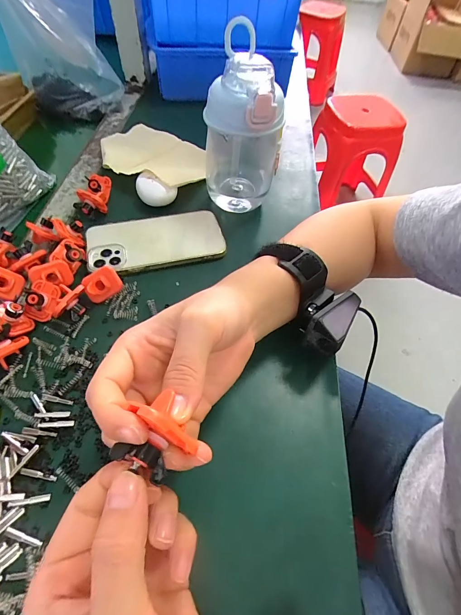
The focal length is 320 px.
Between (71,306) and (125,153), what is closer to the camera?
(71,306)

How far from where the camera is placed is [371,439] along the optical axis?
432 millimetres

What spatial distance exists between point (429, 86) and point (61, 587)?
9.225 ft

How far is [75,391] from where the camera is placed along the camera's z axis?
0.852ft

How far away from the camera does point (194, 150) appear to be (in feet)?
1.513

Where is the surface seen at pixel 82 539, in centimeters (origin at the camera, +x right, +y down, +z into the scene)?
(-6.4, 10.0, 13.8)

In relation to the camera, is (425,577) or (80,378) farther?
(425,577)

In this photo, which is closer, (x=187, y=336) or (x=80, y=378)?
(x=187, y=336)

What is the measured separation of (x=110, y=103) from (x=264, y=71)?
34.1cm

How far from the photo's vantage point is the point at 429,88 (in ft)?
6.667

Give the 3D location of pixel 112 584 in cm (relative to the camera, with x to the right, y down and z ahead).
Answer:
(-3.9, 9.2, 10.7)

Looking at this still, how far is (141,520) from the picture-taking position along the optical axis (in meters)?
0.120

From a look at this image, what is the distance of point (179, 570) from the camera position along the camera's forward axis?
14.3cm

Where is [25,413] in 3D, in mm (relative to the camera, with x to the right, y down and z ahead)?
(-157, 81, 245)

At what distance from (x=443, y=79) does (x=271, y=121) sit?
2.581 m

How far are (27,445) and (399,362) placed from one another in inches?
47.27

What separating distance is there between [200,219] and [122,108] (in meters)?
0.301

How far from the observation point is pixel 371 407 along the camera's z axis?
447mm

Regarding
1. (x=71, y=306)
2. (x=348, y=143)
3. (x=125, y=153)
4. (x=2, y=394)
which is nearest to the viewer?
(x=2, y=394)

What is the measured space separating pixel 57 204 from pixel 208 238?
0.611 ft

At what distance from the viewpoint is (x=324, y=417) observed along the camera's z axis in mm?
264

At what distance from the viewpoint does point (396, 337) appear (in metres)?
1.154

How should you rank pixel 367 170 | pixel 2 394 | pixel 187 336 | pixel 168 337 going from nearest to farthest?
pixel 187 336 → pixel 168 337 → pixel 2 394 → pixel 367 170
